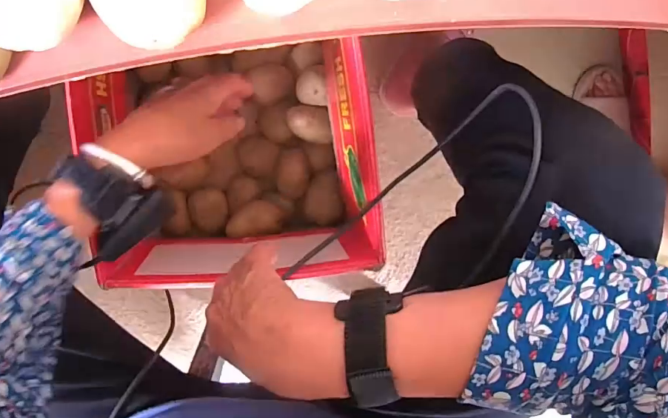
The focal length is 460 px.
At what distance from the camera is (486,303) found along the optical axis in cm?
20.5

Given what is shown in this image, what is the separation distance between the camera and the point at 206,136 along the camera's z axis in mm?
326

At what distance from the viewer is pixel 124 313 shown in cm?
74.4

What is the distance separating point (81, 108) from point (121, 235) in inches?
5.92

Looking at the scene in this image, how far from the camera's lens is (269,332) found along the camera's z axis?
23.7 centimetres

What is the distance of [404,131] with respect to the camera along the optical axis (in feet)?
2.09

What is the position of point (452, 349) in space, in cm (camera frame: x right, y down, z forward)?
(5.8, 6.7, 20.7)

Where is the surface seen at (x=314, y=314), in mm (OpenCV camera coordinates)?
(-9, 55, 232)

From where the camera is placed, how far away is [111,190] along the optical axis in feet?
0.90

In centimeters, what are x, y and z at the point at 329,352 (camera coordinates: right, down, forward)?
(-0.1, 7.1, 21.9)

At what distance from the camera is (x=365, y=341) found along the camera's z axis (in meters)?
0.22

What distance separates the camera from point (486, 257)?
10.54 inches

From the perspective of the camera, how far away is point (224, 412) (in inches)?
12.53
